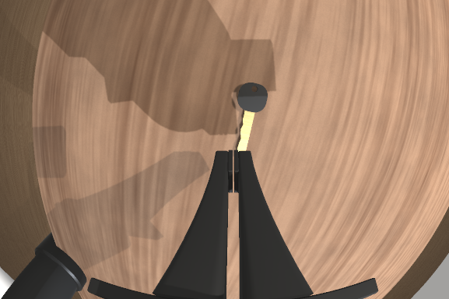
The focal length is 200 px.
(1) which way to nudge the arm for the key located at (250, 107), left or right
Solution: right
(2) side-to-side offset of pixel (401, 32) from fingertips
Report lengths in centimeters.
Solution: right: 15.3
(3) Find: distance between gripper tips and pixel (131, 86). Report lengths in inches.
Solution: 3.3
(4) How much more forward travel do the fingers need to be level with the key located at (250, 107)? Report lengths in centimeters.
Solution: 3.0
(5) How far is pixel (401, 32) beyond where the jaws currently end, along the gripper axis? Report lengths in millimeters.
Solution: 66
